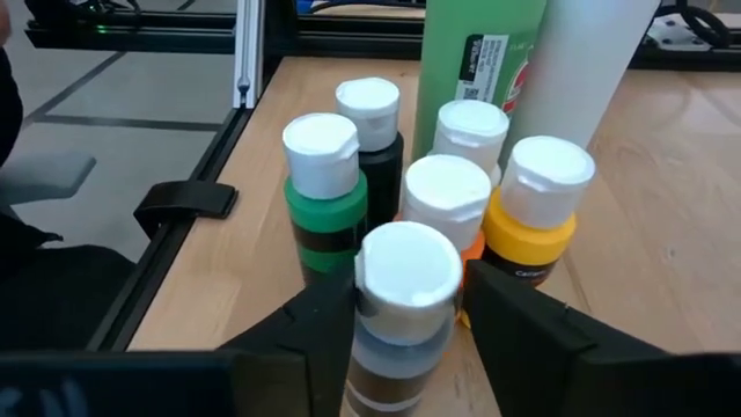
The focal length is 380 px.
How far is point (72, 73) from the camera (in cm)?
213.8
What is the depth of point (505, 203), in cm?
13.6
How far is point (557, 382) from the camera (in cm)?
6.2
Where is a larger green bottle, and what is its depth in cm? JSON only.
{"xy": [479, 30], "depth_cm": 14.9}
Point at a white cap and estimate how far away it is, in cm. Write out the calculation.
Location: (320, 134)
Edge pixels: (320, 114), (320, 198)
Size in the image = 198 - 114 = 84 px
True size ≈ 3.2 cm
Distance from the camera = focal length · true size / size in the image = 380 · 3.2 / 84 = 14.5 cm
